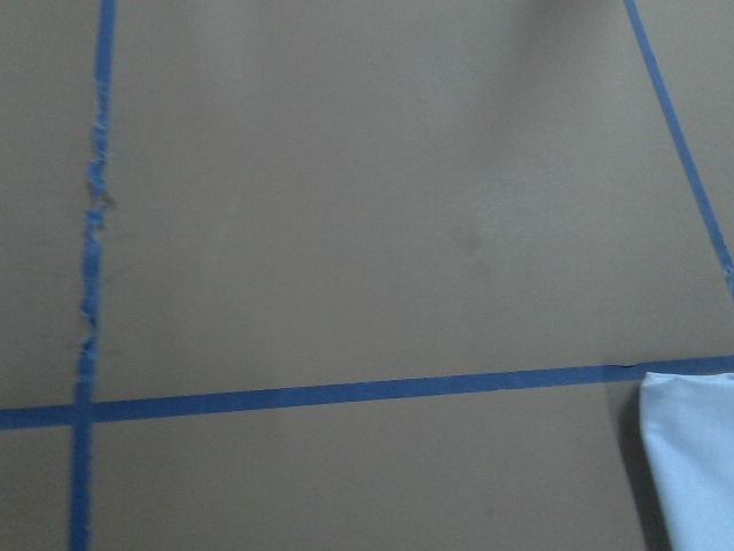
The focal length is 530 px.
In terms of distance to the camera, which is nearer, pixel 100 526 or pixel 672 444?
pixel 100 526

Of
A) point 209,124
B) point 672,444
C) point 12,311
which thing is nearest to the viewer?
point 12,311

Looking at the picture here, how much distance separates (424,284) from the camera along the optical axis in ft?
1.05

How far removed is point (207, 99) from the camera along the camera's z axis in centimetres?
34.6

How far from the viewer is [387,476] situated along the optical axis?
0.28 meters

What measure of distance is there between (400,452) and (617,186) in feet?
0.77

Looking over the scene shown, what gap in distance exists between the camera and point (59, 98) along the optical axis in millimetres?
331

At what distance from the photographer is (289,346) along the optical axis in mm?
296

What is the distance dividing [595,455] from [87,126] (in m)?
0.36

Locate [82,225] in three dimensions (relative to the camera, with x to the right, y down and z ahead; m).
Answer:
(-0.163, -0.030, 0.304)

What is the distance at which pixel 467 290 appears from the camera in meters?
0.32

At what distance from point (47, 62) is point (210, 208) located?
147 mm

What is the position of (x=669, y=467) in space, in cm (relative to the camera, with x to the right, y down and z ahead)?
(17.0, 10.7, 30.0)

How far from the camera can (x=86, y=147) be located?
1.055 ft

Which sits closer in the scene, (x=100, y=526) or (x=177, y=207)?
(x=100, y=526)

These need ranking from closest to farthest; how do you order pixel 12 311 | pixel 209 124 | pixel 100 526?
pixel 100 526 < pixel 12 311 < pixel 209 124

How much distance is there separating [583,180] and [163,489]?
12.53 inches

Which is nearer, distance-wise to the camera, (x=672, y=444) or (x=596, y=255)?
(x=672, y=444)

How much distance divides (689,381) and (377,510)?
0.667 feet

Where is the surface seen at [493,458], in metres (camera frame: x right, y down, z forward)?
(0.068, 0.098, 0.290)

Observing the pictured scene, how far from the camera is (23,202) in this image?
304 mm

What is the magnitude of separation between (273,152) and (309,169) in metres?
0.03

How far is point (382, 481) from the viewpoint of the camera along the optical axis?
0.28 metres
